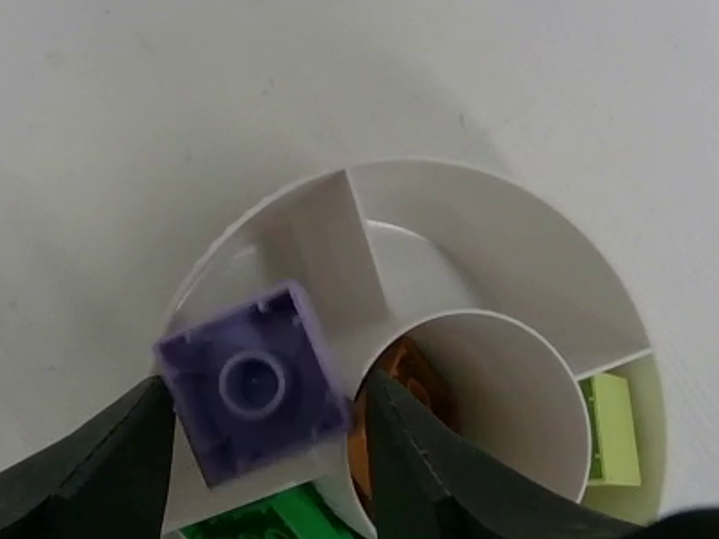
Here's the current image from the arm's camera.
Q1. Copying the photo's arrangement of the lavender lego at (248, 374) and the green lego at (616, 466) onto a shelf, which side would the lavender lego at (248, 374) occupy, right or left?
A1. left

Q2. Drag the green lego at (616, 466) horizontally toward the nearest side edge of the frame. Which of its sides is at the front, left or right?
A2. right

